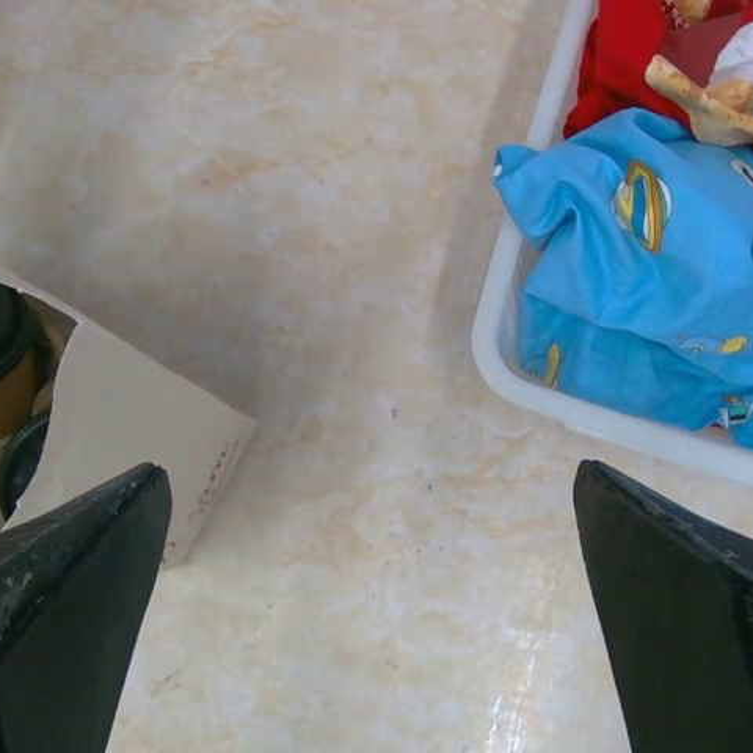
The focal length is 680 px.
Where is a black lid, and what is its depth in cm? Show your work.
Position in the image: (21, 455)
Edges: (1, 509), (37, 415)
Apparent size = √((37 − 1)² + (509 − 415)²) = 101 px
Actual size ≈ 4.9 cm
Distance from the camera = focal length × actual size / apparent size = 680 × 4.9 / 101 = 33.0 cm
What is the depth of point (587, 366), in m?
0.411
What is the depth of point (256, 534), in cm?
45.9
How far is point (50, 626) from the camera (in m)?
0.094
